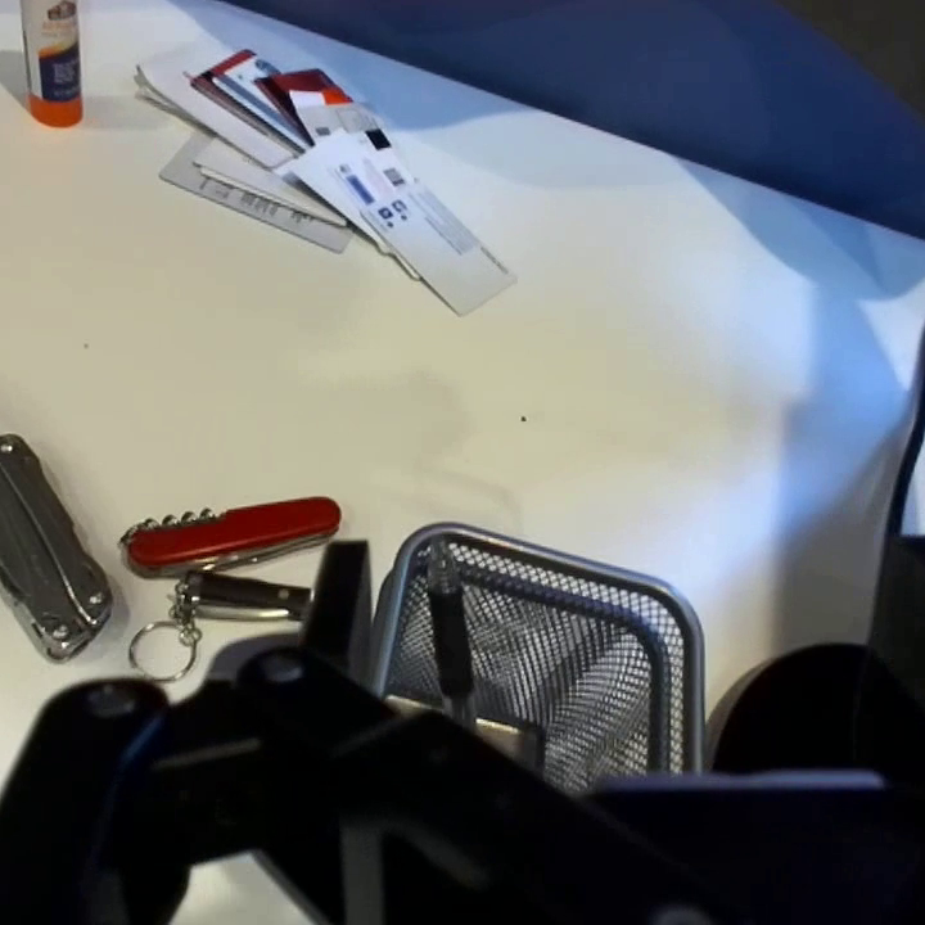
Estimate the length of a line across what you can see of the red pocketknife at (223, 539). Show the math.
Real size ≈ 8.9 cm
Opposite edges: (123, 555), (338, 523)
Size in pixels = √((338 - 123)² + (555 - 523)²) = 217 px
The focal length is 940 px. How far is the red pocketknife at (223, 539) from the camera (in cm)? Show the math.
Depth = focal length · real size / size in pixels = 940 · 8.9 / 217 = 38.6 cm
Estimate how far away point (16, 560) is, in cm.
36.1
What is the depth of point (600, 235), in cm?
56.2
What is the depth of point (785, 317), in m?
0.57
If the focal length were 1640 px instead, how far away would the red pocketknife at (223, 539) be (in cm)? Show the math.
Depth = focal length · real size / size in pixels = 1640 · 8.9 / 217 = 67.3 cm
